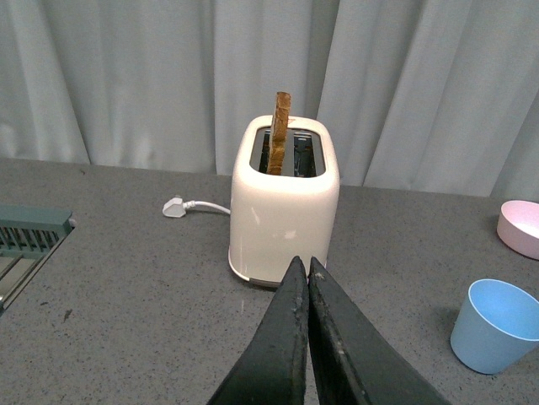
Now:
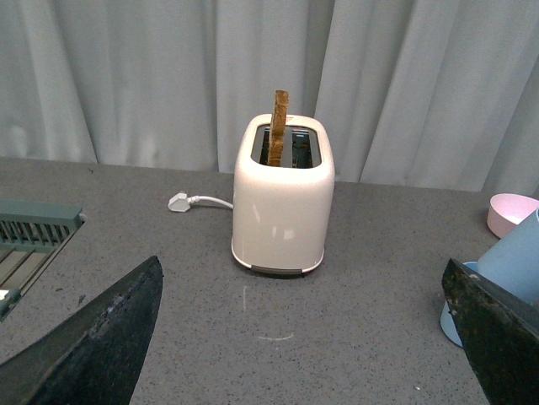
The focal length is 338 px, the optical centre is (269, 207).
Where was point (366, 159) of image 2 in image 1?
[371, 163]
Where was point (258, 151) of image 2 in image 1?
[257, 156]
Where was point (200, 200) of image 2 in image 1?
[197, 205]
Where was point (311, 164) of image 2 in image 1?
[314, 172]
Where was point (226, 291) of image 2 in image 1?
[223, 306]
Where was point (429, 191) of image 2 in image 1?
[435, 195]
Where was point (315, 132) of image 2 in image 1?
[318, 135]
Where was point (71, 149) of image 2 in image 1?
[62, 149]
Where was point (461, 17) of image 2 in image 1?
[474, 13]
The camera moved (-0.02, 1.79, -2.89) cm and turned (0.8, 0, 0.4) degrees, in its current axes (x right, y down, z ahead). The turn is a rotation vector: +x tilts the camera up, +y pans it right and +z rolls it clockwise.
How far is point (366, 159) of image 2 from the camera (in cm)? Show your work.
In image 1: (371, 163)
Lens distortion: small
With the camera's turn undone = (371, 163) rotated by (-0.8, 0, -0.4) degrees = (371, 167)
Disparity in y = 167 - 159 = 8 px, too small to triangulate
Depth ≈ 68.0 cm
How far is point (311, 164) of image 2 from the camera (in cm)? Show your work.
In image 1: (314, 172)
Lens distortion: small
With the camera's turn undone = (314, 172) rotated by (-0.8, 0, -0.4) degrees = (314, 176)
Disparity in y = 176 - 164 = 12 px
Pixels from centre = 176 - 207 = -31 px
Depth = (focal length × move down - pixels from centre × move ahead) / disparity = (338 × 1.79 - (-31) × (-2.89)) / 12 = (605.02 - 89.59) / 12 = 515.43 / 12 = 43.0 cm
